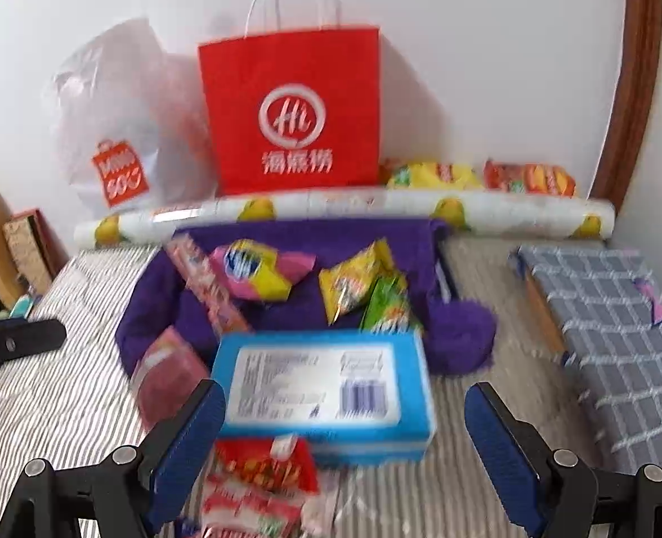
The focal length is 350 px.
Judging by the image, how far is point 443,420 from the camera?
0.255m

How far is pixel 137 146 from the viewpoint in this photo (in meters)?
0.402

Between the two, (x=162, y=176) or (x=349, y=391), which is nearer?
(x=349, y=391)

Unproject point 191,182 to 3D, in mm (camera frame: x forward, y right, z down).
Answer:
(472, -206, -129)

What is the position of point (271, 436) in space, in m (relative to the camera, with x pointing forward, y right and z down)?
(0.198, -0.039, 0.105)

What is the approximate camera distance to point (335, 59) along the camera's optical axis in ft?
1.190

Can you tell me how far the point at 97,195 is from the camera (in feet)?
1.474

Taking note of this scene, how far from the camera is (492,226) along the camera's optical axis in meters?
0.437

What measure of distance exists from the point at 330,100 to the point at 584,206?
39.9 centimetres

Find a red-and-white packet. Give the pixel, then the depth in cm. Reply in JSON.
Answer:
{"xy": [249, 506], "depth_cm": 17.8}

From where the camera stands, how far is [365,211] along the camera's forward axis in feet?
1.417

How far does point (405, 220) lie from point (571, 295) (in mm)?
220

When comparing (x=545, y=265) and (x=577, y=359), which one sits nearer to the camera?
(x=577, y=359)

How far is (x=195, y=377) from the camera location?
0.242 meters

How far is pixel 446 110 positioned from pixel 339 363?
0.456m

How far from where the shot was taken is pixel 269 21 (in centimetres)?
41.6

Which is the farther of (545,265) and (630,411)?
(545,265)

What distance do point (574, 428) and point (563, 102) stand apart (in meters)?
0.530
